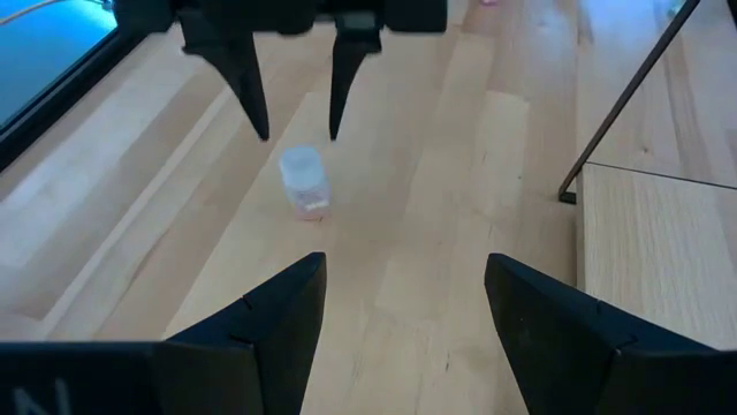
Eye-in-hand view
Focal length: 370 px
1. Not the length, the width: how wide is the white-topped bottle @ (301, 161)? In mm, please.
about 33 millimeters
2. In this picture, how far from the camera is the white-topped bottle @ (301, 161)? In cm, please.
about 29 centimeters
